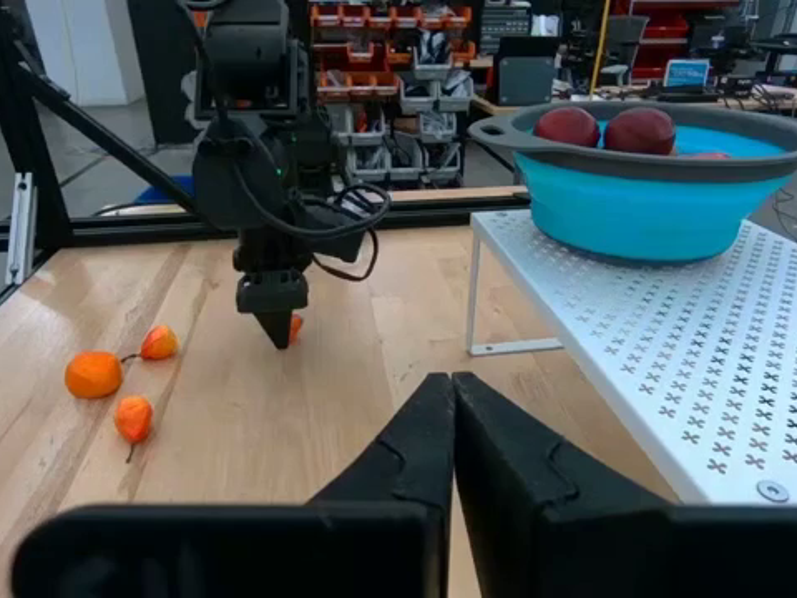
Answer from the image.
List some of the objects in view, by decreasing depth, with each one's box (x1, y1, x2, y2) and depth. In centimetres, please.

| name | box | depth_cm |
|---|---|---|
| gray office chair | [601, 15, 649, 86] | 354.9 |
| orange storage bin | [452, 40, 477, 63] | 232.1 |
| orange storage bin | [374, 73, 402, 98] | 231.9 |
| orange storage bin | [349, 73, 377, 101] | 231.5 |
| white perforated metal stand | [467, 234, 563, 357] | 51.7 |
| dark red apple | [535, 106, 601, 148] | 38.5 |
| dark red apple | [604, 108, 676, 154] | 37.1 |

